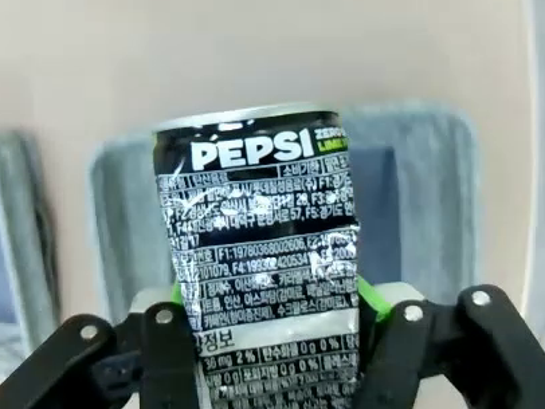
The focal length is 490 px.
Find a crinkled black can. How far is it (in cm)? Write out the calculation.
Location: (255, 268)
Edges: (176, 280), (356, 256)
Span in the image = sqrt((356 - 176)^2 + (280 - 256)^2) = 182 px
Actual span ≈ 4.1 cm
Depth = focal length * actual span / span in the image = 490 * 4.1 / 182 = 11.0 cm
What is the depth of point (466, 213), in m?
0.34
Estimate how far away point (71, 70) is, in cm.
42.4
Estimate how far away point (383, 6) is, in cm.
40.7
